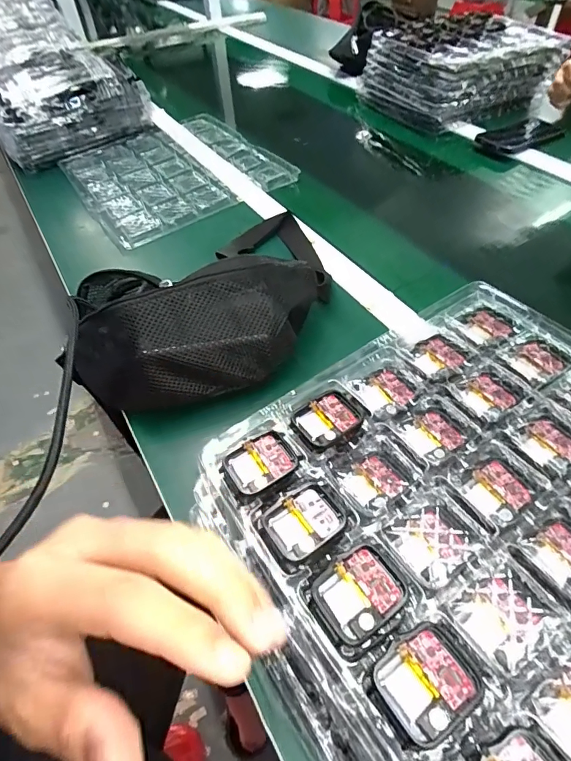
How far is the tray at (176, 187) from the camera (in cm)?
77.9
